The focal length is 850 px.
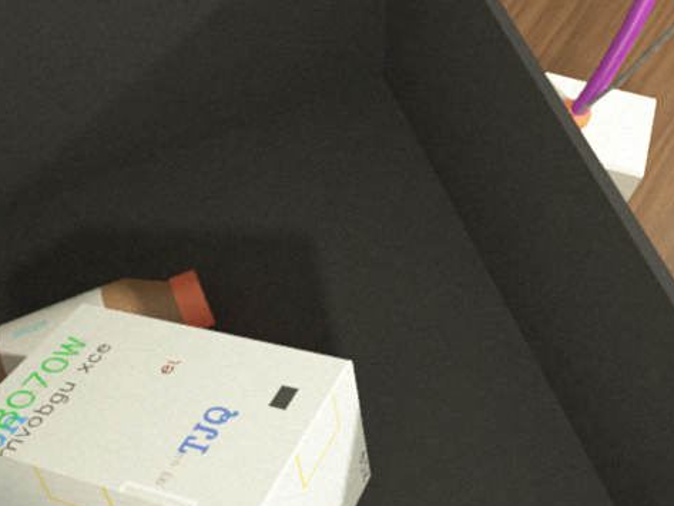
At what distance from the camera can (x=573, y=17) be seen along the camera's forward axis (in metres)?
0.539

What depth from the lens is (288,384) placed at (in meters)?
0.322

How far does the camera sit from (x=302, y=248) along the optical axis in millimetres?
476

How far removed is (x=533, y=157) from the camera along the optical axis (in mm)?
347

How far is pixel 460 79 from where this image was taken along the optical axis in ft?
1.291

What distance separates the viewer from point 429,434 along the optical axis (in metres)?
0.433

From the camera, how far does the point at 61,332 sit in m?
0.365

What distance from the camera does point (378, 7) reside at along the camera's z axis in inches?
18.04

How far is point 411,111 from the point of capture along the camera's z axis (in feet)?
1.615
